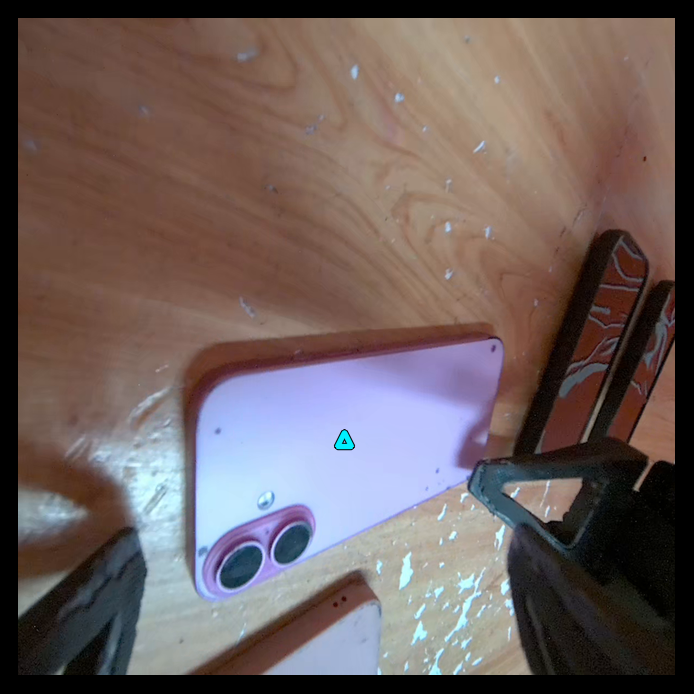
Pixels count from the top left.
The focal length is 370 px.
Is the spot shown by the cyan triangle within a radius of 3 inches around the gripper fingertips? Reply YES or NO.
YES
